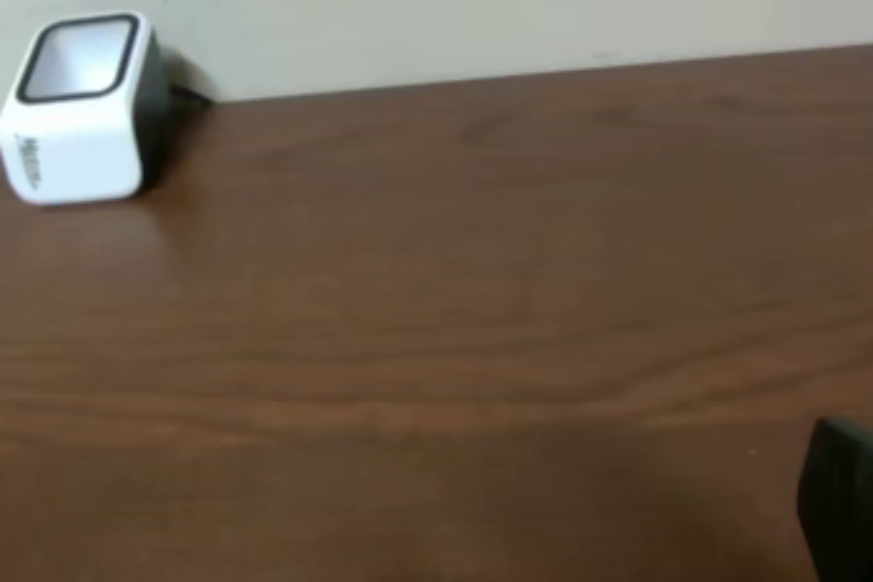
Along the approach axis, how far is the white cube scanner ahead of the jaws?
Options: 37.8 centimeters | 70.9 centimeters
37.8 centimeters
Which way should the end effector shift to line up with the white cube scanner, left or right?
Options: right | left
left
